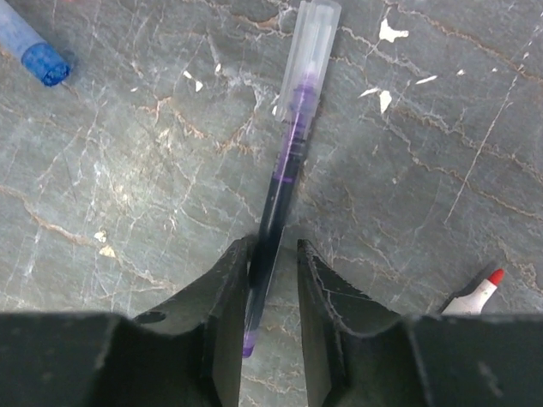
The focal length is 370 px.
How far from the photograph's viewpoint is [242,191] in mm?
150

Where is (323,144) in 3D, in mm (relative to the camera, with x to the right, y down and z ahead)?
(21, -23, 146)

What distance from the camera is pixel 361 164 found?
0.481ft

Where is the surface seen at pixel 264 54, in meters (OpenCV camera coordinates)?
(-0.003, -0.057, 0.141)

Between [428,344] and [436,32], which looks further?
[436,32]

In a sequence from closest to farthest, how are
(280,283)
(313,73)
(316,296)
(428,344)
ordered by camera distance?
(428,344) < (316,296) < (313,73) < (280,283)

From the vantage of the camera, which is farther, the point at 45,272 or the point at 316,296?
the point at 45,272

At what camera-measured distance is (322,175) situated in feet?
0.485

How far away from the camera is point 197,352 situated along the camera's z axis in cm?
5.7

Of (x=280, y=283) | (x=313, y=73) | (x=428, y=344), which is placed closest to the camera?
(x=428, y=344)

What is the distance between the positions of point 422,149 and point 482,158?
0.024m

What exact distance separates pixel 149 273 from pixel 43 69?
8.7 centimetres

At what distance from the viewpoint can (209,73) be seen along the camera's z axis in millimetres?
143

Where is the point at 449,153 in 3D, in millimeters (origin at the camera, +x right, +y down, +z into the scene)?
(70, -20, 144)

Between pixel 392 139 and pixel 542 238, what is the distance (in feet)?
0.245

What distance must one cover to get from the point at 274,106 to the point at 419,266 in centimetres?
8.8

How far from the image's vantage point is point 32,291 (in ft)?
0.529

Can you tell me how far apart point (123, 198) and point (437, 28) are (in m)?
0.139

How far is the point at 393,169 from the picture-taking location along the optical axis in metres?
0.146

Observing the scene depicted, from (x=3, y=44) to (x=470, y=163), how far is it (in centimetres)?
17.9

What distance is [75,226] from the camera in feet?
0.510

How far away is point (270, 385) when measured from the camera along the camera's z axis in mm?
164
